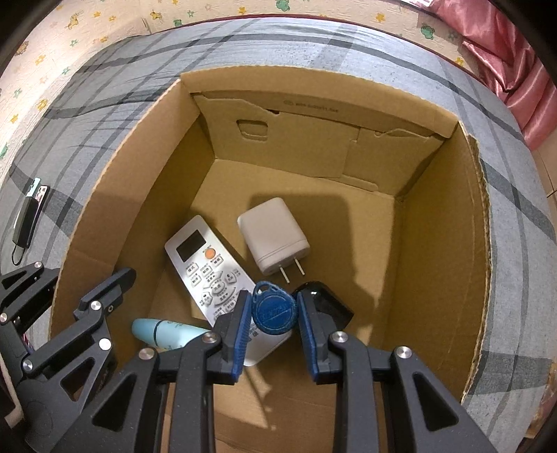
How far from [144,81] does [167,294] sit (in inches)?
20.60

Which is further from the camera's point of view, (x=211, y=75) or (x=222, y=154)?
(x=222, y=154)

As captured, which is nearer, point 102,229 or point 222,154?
point 102,229

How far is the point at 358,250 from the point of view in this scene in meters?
0.18

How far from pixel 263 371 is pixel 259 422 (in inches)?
2.05

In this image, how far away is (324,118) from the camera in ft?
0.45

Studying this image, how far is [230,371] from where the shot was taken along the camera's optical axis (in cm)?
6.6

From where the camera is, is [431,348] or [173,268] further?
[173,268]

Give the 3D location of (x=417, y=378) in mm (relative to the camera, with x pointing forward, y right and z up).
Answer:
(52, 50, -48)

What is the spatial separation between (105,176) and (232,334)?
0.390 feet

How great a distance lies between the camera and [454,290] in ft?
0.26

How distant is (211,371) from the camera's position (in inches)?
2.53

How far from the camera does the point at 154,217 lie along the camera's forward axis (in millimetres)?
155

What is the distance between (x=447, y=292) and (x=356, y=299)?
8.5 centimetres

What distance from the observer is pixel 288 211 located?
16.7 cm

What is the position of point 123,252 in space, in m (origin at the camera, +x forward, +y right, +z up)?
(0.127, -0.109, -0.008)

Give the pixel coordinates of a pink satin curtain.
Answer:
(515,52)

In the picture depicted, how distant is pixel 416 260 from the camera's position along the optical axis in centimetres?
13.6
